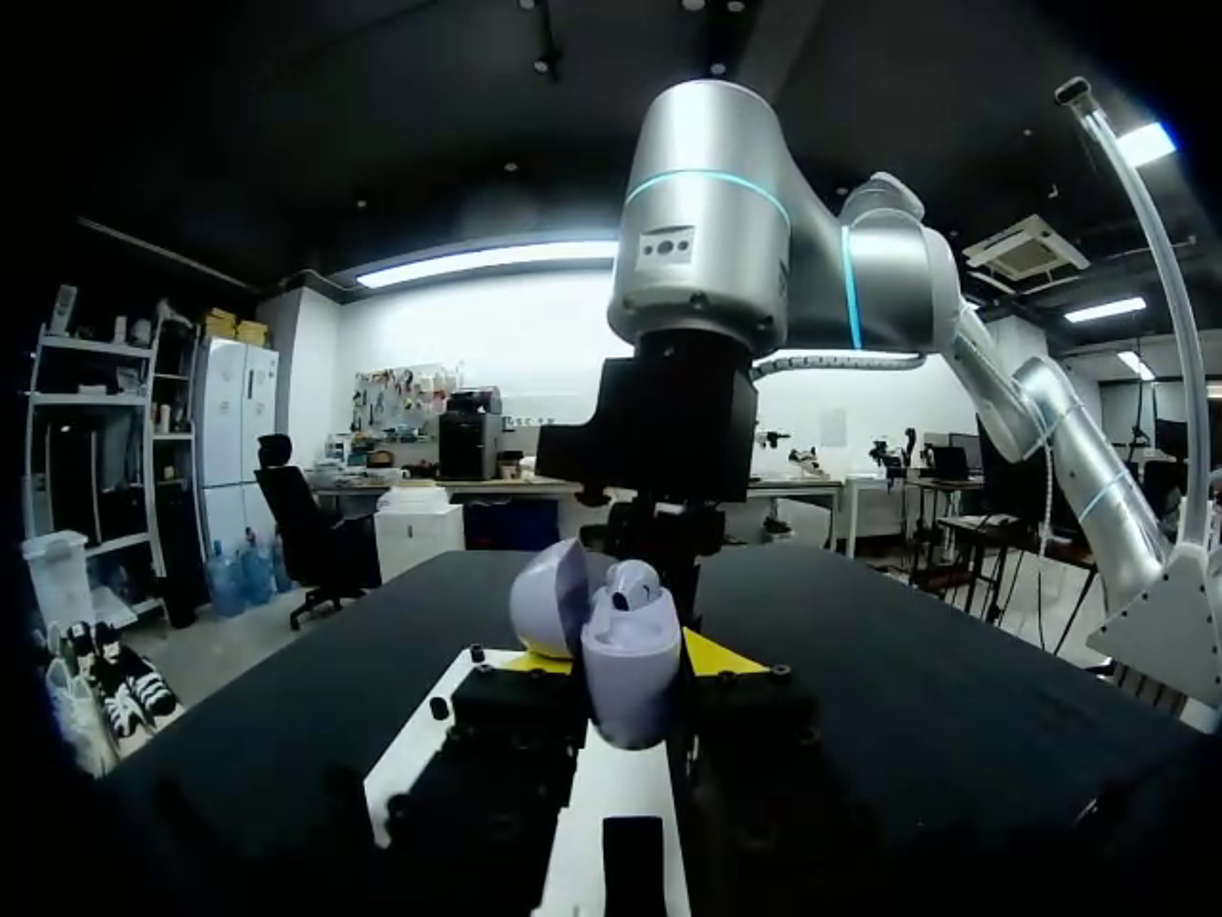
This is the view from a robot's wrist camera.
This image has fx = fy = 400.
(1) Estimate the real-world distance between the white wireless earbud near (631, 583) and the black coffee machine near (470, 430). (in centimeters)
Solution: 270.4
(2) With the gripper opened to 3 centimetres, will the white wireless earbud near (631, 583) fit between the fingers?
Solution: Yes.
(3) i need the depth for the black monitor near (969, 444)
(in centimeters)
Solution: 297.5
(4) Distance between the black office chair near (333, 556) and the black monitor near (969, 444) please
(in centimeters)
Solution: 514.0
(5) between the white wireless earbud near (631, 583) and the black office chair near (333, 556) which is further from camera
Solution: black office chair
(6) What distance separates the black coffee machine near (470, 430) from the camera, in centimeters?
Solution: 253.6
